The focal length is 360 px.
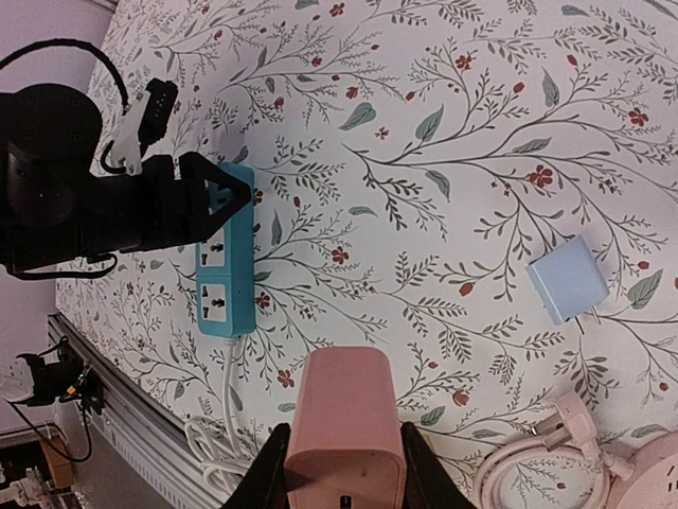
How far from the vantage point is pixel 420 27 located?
25.8cm

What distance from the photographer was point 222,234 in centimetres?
30.7

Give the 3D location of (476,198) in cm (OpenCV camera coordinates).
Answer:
(9.4, -3.7, 23.9)

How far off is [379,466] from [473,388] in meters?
0.19

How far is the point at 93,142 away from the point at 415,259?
21.9 centimetres

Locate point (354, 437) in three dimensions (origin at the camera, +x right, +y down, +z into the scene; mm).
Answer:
(3, 40, 71)

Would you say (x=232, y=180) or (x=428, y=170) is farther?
(x=232, y=180)

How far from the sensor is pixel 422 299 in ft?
0.84

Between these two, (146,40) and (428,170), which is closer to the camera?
(428,170)

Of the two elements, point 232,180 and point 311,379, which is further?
point 232,180

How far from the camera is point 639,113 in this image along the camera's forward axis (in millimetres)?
180

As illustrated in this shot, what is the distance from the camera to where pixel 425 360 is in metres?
0.25

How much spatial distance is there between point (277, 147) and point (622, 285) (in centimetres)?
30.2

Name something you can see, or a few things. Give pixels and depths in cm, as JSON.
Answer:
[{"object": "tabletop", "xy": [498, 95], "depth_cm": 23.0}]

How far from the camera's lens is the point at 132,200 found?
0.23m

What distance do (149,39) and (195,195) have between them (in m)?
0.43

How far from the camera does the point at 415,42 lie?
0.26 meters

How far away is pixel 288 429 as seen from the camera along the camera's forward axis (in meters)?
0.09
